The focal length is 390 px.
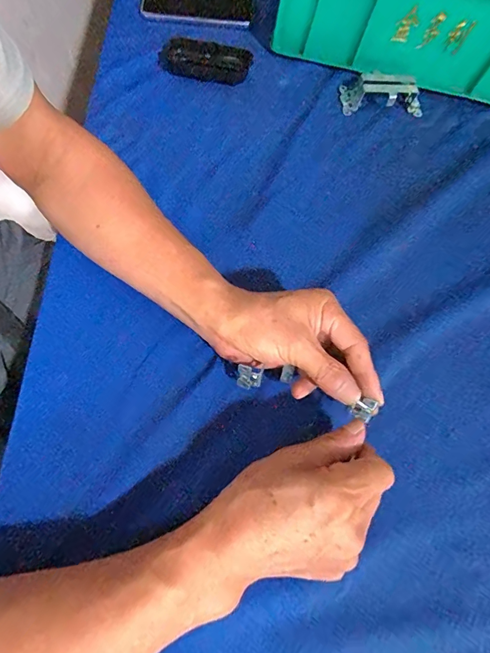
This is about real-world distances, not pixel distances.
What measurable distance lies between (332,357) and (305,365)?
0.024m

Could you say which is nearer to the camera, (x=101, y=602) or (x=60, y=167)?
(x=101, y=602)

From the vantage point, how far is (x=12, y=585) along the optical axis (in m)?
0.251

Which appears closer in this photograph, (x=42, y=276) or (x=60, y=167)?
(x=60, y=167)

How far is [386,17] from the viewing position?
0.495m

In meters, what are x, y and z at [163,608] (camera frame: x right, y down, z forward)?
(-0.049, 0.164, 0.239)

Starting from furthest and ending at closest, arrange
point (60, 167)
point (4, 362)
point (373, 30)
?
point (373, 30) > point (4, 362) > point (60, 167)

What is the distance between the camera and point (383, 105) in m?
0.517

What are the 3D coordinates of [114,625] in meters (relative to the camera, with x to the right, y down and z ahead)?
(-0.075, 0.168, 0.229)

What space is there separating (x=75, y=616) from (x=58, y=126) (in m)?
0.365

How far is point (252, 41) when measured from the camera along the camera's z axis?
534mm

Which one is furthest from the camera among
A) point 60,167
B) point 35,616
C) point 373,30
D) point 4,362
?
point 373,30

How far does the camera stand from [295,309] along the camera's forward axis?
0.302m

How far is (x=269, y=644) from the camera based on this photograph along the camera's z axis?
12.08 inches

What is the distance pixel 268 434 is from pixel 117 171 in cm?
27.1

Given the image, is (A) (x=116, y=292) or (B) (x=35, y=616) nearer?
(B) (x=35, y=616)

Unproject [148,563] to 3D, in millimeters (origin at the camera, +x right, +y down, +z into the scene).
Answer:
(-61, 146, 250)

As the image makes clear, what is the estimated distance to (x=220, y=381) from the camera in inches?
14.05

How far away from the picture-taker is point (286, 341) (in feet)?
0.969

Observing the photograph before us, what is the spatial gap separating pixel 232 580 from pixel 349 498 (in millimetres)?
91

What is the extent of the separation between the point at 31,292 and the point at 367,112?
0.487 meters

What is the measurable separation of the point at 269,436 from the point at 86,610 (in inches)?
6.89

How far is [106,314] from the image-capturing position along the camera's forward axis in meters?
0.366
